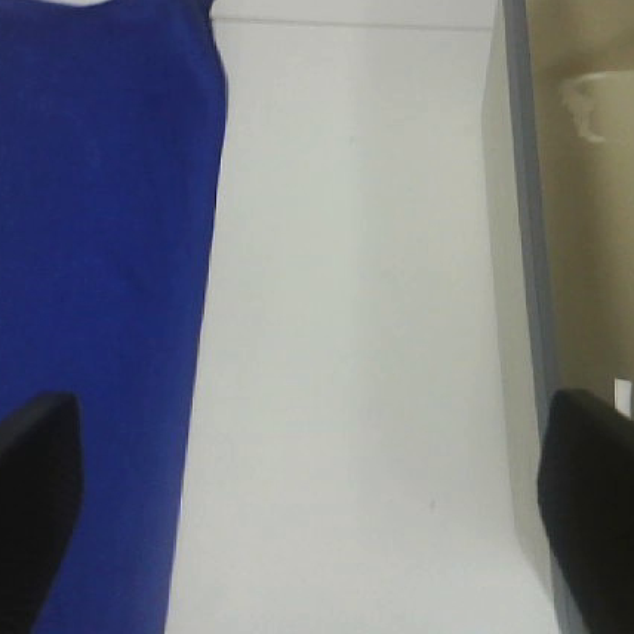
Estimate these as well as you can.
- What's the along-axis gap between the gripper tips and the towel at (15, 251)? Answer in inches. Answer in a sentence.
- Looking down the gripper's axis, the fingertips are behind the towel at (15, 251) by 14.6 inches.
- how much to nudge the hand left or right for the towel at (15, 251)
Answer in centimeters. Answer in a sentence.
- With respect to the gripper tips, the lateral displacement of the towel at (15, 251) is 19.0 centimeters left.
